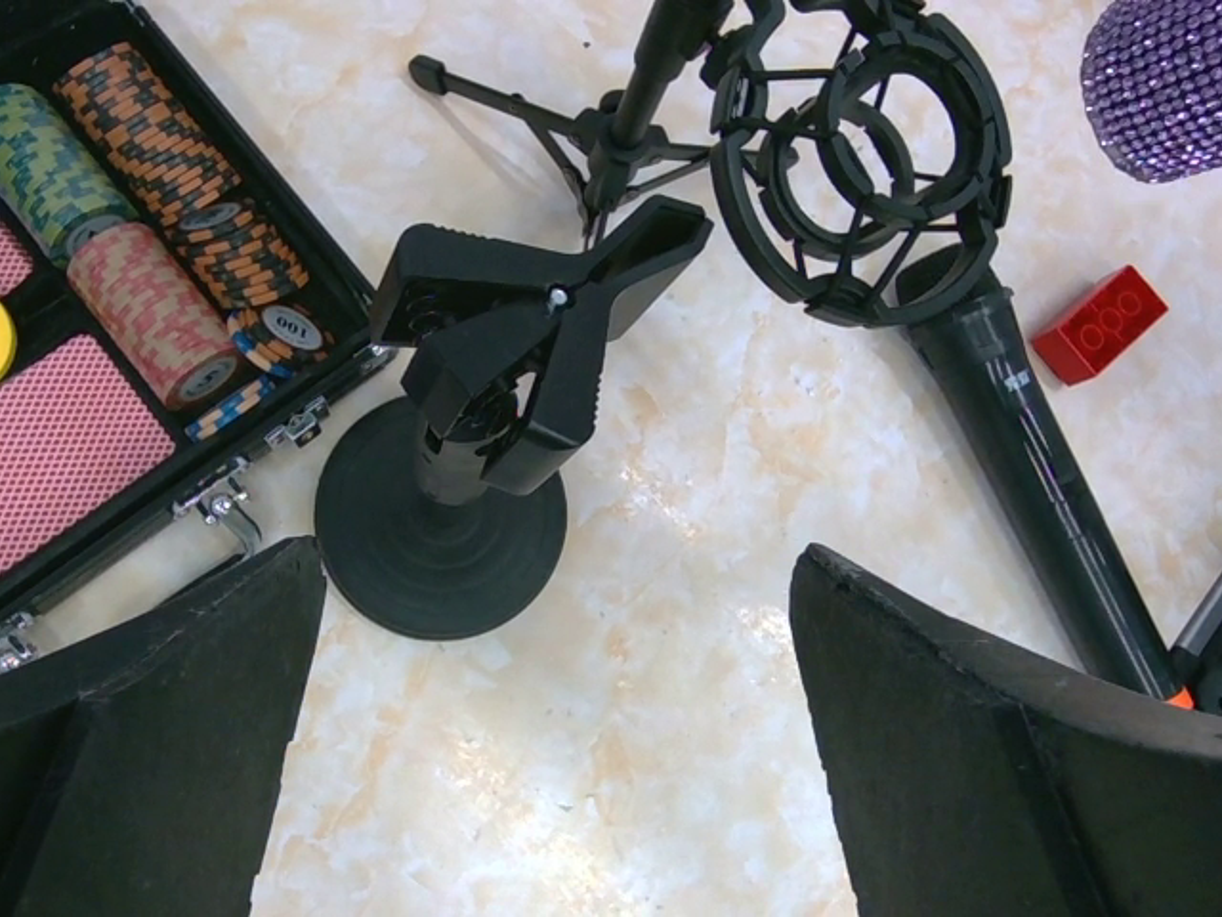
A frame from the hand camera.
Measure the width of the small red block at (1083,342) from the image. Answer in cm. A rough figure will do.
3 centimetres.
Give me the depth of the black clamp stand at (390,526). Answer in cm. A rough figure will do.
35 centimetres.
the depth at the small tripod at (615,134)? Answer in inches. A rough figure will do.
13 inches.
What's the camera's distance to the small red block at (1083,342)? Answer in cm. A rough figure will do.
42 centimetres.
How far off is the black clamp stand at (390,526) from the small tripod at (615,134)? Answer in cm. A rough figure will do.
19 centimetres.
